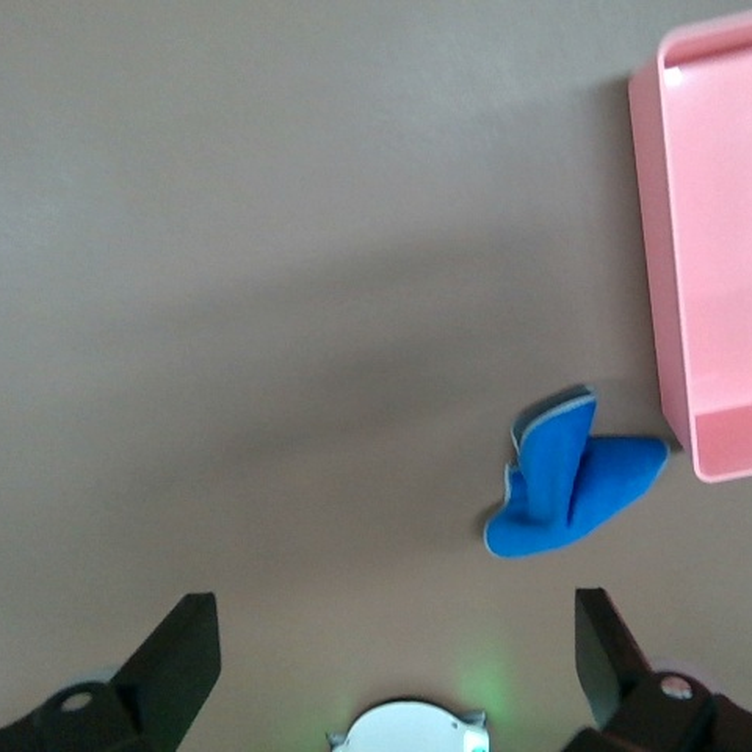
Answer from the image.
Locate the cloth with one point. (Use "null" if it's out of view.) (569, 488)
